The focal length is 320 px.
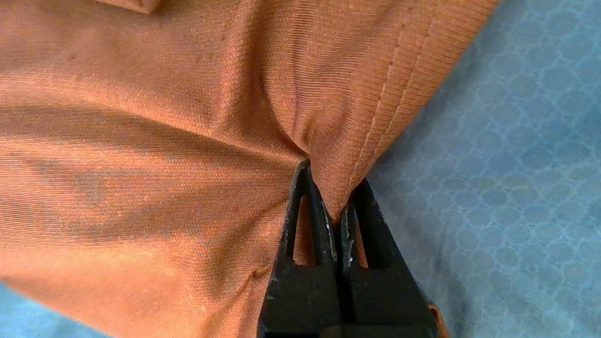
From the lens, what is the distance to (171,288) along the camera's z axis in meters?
0.134

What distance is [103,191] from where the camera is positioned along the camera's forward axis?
12.7 cm

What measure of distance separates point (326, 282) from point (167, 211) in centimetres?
7.9

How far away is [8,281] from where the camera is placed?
0.147m

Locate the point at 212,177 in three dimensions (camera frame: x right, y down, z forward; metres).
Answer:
(-0.033, 0.003, 0.120)

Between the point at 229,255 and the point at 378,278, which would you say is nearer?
the point at 378,278

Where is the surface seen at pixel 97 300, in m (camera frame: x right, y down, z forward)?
(-0.094, 0.061, 0.146)

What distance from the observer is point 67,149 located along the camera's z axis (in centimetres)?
12.2

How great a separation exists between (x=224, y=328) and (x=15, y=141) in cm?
11.3

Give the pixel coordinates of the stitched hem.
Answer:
[392, 112]

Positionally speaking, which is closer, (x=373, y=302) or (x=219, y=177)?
(x=373, y=302)

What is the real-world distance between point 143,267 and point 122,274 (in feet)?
0.042

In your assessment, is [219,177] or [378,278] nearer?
[378,278]

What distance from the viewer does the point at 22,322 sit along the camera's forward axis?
0.154 m

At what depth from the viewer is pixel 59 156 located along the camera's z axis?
12.4cm

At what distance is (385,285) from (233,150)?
0.070 meters

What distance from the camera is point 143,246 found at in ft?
0.426

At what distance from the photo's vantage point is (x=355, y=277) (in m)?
0.076
